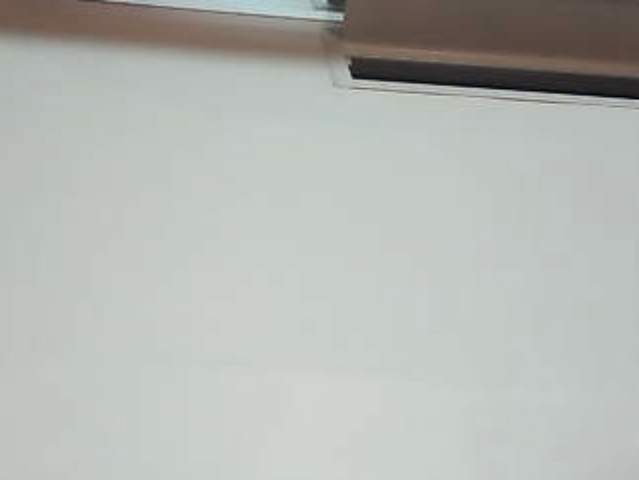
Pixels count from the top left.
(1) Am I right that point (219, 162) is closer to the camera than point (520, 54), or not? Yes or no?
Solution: Yes.
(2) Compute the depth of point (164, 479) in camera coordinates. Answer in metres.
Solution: 0.298
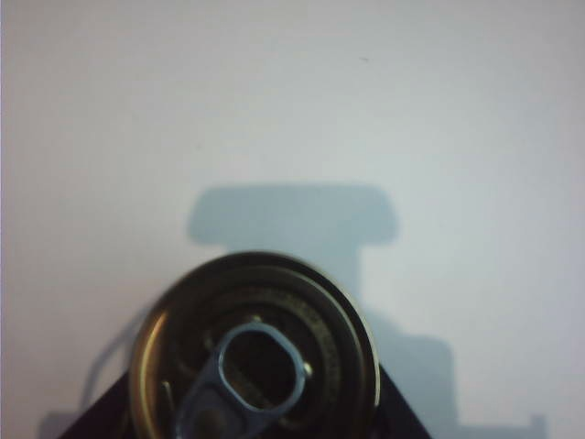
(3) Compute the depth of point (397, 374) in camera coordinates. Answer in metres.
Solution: 0.149
